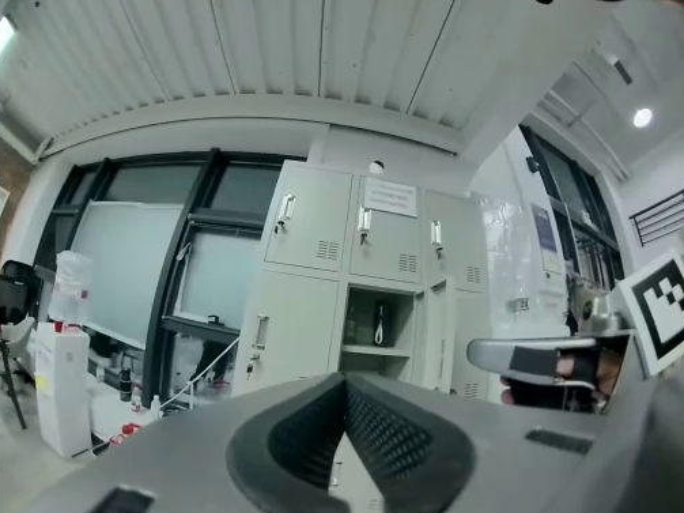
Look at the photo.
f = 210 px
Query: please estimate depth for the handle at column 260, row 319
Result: Roughly 62.2 cm from the viewpoint.
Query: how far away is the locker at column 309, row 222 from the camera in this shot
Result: Roughly 72.2 cm.
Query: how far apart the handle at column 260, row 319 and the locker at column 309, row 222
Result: My estimate is 37.2 cm.
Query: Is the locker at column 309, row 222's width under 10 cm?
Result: nope
